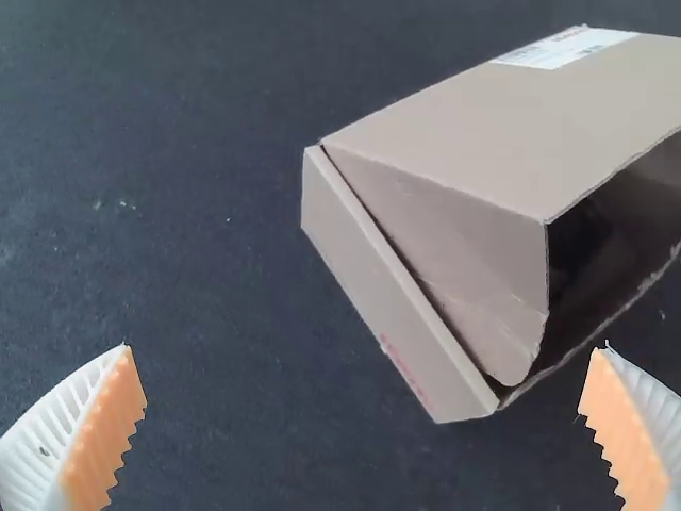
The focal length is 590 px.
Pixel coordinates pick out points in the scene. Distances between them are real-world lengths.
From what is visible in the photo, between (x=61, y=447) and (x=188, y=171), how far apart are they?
0.819 ft

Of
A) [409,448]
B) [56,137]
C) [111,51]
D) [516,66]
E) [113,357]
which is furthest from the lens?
[111,51]

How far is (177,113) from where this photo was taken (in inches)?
12.97

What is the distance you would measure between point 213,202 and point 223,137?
4.2cm

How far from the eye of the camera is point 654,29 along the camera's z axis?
16.34 inches

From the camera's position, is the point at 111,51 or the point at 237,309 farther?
the point at 111,51

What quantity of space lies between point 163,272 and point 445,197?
0.185 metres

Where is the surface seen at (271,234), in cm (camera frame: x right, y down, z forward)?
(-5.1, -1.7, 31.4)

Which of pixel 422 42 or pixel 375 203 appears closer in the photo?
pixel 375 203

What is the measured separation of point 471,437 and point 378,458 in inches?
2.01

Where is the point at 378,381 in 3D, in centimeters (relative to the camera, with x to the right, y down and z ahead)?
(0.6, 5.9, 29.8)

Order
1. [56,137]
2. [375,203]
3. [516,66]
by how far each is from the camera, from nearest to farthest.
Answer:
[375,203], [516,66], [56,137]

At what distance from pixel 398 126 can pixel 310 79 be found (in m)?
0.152

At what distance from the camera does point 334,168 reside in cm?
23.1

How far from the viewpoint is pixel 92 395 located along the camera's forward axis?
0.105 metres

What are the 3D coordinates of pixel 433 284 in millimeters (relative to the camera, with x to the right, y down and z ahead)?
(24, 7, 213)

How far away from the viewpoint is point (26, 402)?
26.5 centimetres

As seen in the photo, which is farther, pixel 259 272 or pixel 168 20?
pixel 168 20

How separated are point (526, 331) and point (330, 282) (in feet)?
0.499

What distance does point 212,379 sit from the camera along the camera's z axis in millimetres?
287

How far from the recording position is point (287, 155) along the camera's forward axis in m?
0.330

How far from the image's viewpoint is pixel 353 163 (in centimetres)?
21.6

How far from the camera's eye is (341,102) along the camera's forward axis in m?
0.345
